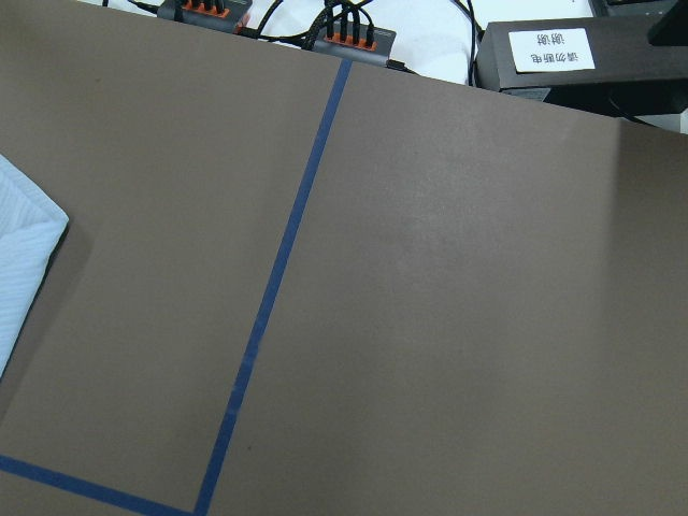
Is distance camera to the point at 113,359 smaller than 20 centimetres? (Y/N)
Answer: N
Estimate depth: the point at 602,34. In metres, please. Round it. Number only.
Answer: 0.51
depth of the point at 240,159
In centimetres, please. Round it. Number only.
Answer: 43
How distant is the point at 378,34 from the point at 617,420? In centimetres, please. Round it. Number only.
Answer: 45
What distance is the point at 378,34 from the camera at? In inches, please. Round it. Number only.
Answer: 22
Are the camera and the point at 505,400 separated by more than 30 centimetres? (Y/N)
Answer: Y
